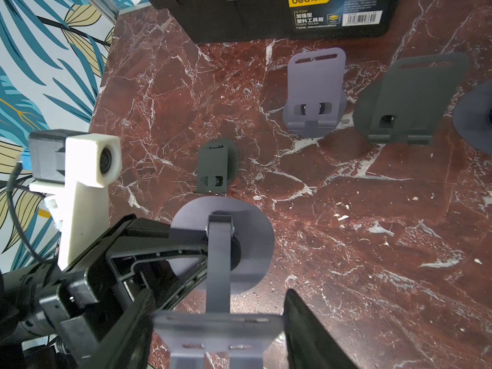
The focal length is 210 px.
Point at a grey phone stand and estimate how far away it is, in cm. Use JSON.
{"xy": [317, 99], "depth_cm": 25.1}
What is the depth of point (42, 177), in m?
0.136
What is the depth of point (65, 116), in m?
0.578
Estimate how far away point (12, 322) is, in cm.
14.6
